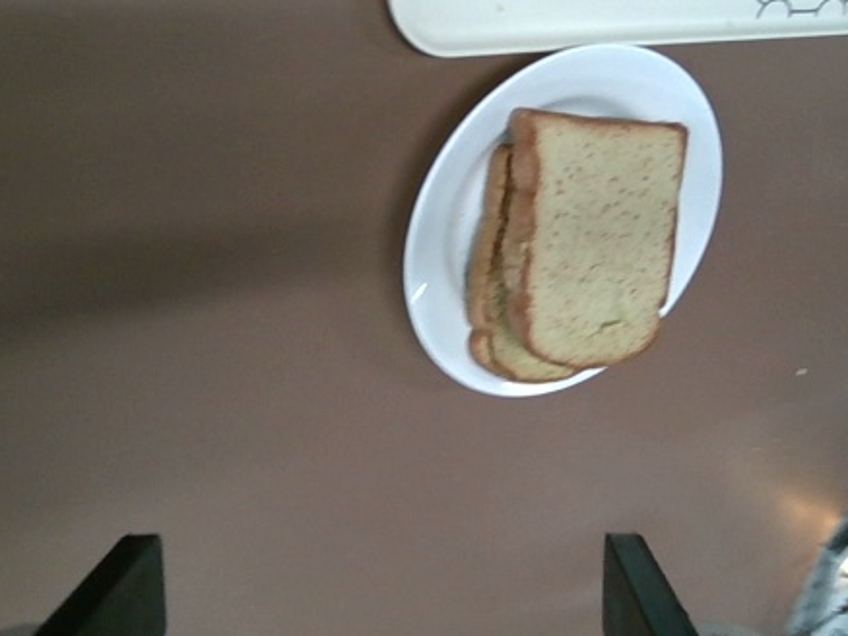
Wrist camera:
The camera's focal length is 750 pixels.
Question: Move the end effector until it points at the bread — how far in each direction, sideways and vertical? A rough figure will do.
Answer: 4 inches to the right; 2 inches up

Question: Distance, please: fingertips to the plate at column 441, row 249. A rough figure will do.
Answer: 11 inches

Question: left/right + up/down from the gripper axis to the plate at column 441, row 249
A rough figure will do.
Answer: 1 inch to the right; 2 inches up

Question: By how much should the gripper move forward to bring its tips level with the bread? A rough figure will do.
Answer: 10 inches

